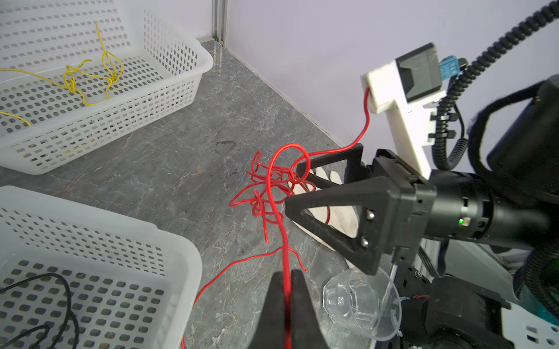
Q1. pixel (244, 98) further than 8 in from cam
A1. yes

Q2. How far off is pixel (293, 324) from whoever took this picture?
A2. roughly 2.6 in

Q3. Distance, pixel (244, 98) to pixel (218, 95)?
A3. roughly 2.4 in

